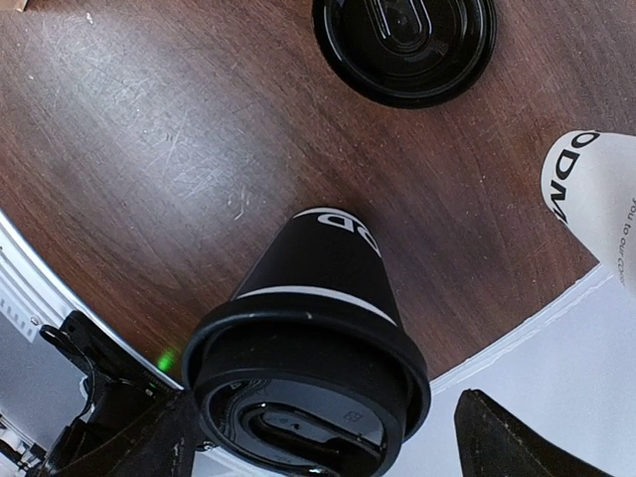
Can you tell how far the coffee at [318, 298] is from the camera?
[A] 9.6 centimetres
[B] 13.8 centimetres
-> [A] 9.6 centimetres
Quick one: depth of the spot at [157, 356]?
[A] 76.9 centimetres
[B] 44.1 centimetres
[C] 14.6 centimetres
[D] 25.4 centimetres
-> [D] 25.4 centimetres
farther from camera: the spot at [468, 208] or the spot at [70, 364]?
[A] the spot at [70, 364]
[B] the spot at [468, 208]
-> [A] the spot at [70, 364]
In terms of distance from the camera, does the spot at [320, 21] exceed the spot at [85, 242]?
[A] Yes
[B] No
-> [B] No
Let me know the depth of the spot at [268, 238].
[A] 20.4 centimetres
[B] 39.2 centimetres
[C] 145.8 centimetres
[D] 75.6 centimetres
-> [A] 20.4 centimetres
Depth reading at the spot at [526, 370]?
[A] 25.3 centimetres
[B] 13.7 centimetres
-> [A] 25.3 centimetres
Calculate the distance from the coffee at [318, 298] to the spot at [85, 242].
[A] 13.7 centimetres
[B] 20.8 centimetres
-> [B] 20.8 centimetres
